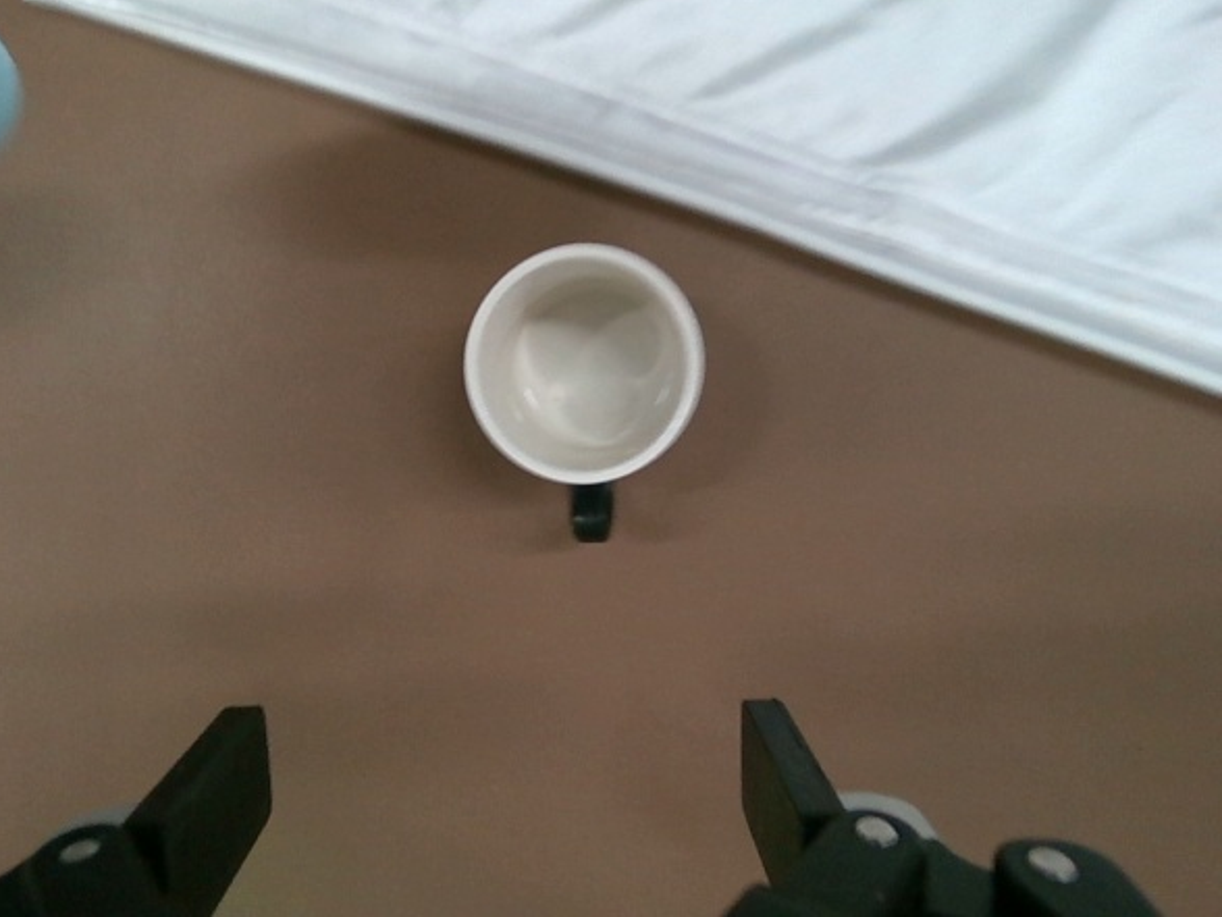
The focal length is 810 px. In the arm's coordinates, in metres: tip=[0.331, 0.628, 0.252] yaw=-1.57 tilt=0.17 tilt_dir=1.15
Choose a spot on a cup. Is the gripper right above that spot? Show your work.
Cup: at (582, 346)
Where the gripper would land: (598, 536)
Error right in the image ≈ -0.011 m
Error up in the image ≈ 0.085 m
Image right, in the arm's axes = (cos(yaw), sin(yaw)) = (cos(-1.57), sin(-1.57)) = (0.001, -1.000)
Image up, in the arm's axes = (-sin(yaw), cos(yaw)) = (1.000, 0.001)
Move = error right * image right + error up * image up = -0.011 * (0.001, -1.000) + 0.085 * (1.000, 0.001) = (0.085, 0.011) m
Goal = tip + move = (0.331, 0.628) + (0.085, 0.011) = (0.416, 0.639) m
Length of the move = sqrt(0.085^2 + 0.011^2) = 0.086 m
Lined up (within 0.02 m)? 0.086 >= 0.02, so no
